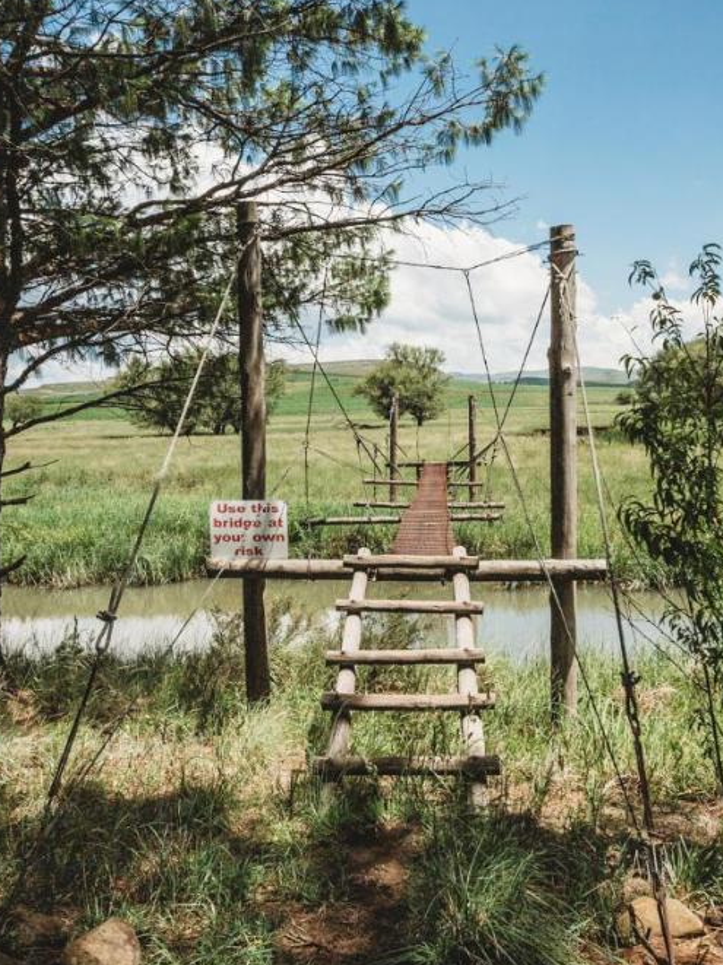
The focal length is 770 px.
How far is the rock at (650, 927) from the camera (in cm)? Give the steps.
Opposite edges: (618, 921), (707, 928)
Actual span ≈ 32.5 cm
Span in the image = sqrt((707 - 618)^2 + (928 - 921)^2) = 89 px
Distance from the camera = focal length * actual span / span in the image = 770 * 32.5 / 89 = 281.2 cm
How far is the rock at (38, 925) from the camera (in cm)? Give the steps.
Opposite edges: (7, 923), (68, 938)
Actual span ≈ 23.6 cm
Span in the image = sqrt((68 - 7)^2 + (938 - 923)^2) = 63 px
Distance from the camera = focal length * actual span / span in the image = 770 * 23.6 / 63 = 288.4 cm
